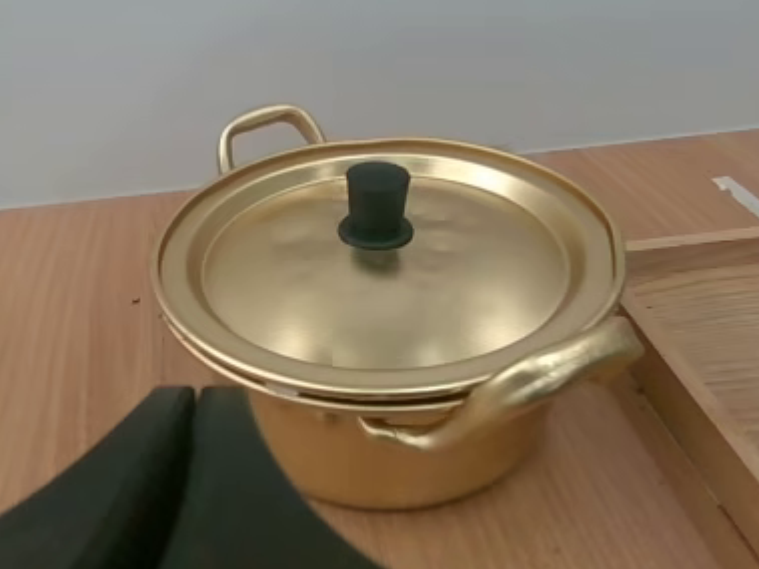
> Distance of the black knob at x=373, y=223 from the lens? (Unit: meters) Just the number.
0.275
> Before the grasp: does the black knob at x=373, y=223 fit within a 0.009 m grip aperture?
no
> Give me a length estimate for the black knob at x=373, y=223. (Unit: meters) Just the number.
0.031
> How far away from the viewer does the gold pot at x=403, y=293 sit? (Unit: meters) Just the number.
0.258
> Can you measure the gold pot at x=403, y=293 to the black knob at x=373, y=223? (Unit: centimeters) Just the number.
3.0
